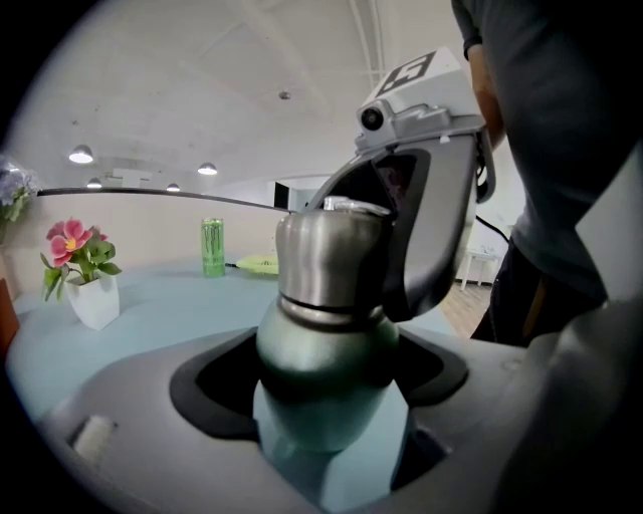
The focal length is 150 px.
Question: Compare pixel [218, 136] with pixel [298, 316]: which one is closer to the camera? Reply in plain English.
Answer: I'd say pixel [298, 316].

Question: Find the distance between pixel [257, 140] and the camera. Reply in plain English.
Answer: The camera is 3.46 metres from pixel [257, 140].

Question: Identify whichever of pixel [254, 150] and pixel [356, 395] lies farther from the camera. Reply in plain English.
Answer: The more distant is pixel [254, 150].

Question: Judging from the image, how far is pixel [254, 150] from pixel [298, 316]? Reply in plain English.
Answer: That's roughly 5.10 metres.

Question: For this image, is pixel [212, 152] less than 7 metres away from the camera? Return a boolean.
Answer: True

